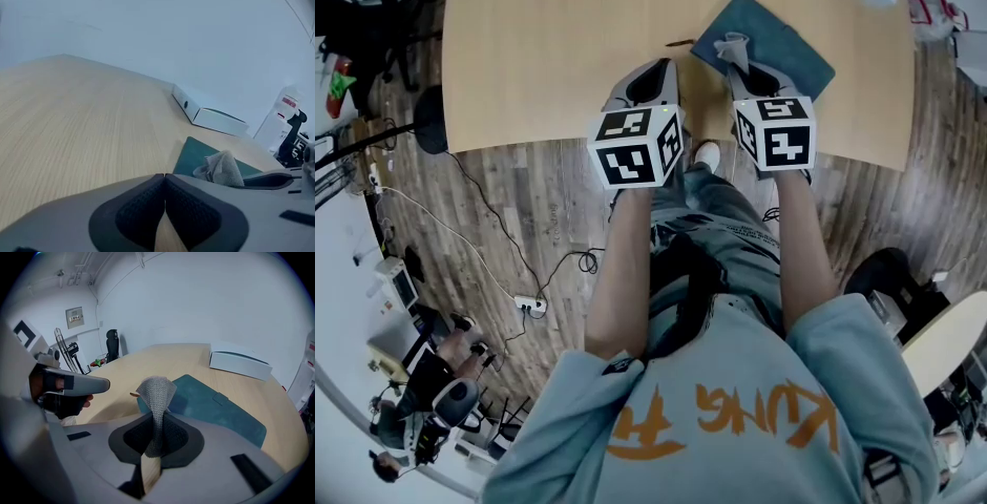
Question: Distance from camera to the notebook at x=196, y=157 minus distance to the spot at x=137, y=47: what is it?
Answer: -56.6cm.

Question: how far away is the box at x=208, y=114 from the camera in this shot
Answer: 38.4cm.

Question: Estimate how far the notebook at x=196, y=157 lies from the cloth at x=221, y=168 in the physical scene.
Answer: 8.7cm.

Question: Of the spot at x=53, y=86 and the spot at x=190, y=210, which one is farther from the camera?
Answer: The spot at x=53, y=86.

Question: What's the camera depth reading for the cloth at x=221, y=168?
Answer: 15.0cm.

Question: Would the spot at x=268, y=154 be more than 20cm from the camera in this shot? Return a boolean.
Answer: True

